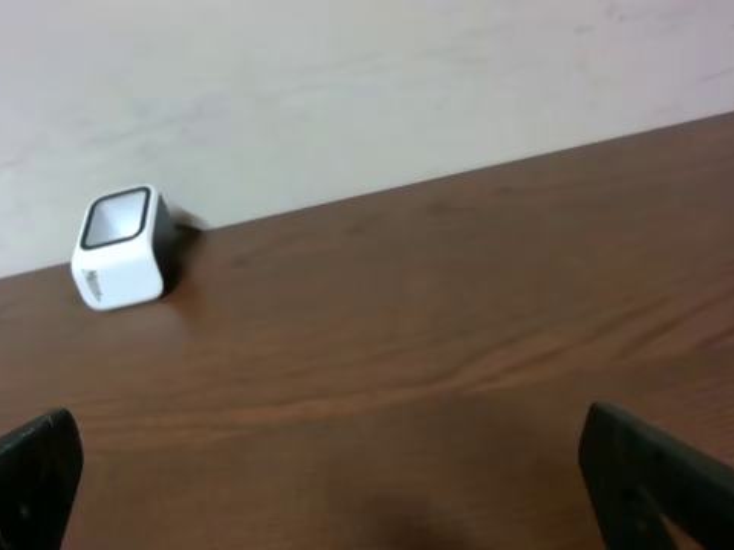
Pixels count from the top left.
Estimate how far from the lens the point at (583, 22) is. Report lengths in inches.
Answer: 20.9 in
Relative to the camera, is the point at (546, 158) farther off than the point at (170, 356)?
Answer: yep
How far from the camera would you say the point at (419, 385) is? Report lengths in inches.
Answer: 13.0 in
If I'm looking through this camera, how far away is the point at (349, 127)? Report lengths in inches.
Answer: 22.3 in
